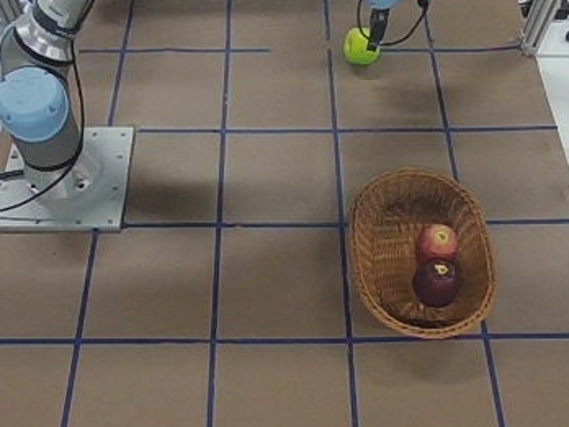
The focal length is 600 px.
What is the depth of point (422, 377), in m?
1.028
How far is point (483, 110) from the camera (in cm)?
132.2
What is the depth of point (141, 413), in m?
1.001
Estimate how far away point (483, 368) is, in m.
1.033
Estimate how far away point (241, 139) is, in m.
1.286
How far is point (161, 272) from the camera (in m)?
1.131
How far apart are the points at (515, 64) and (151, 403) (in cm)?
109.1
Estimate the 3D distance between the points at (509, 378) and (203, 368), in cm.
52.1
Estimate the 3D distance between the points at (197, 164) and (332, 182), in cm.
28.4
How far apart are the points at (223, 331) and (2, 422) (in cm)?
39.1
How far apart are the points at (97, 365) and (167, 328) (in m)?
0.135
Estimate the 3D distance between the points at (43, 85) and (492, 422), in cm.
94.2
